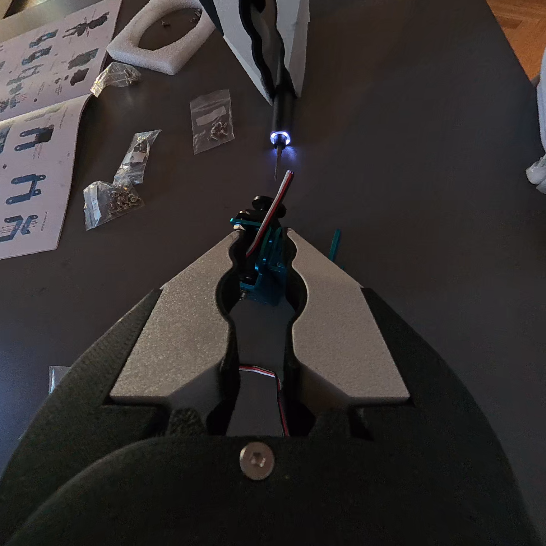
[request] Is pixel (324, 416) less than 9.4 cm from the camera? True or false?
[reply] true
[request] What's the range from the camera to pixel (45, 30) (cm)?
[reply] about 42.2 cm
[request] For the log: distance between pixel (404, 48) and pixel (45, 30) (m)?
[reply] about 0.536 m
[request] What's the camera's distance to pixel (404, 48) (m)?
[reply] about 0.234 m
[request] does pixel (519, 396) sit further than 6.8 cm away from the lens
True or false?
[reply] true
